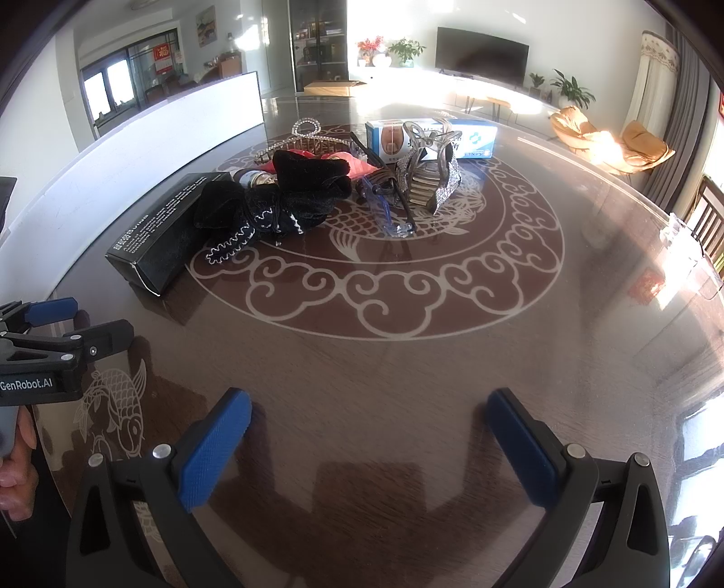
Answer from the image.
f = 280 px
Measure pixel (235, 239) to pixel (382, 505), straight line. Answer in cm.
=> roughly 15.4 cm
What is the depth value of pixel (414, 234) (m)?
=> roughly 0.169 m
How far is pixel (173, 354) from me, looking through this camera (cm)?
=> roughly 11.8 cm
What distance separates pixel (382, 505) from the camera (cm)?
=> roughly 8.3 cm
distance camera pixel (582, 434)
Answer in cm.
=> roughly 9.1 cm
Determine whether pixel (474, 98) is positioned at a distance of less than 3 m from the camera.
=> yes
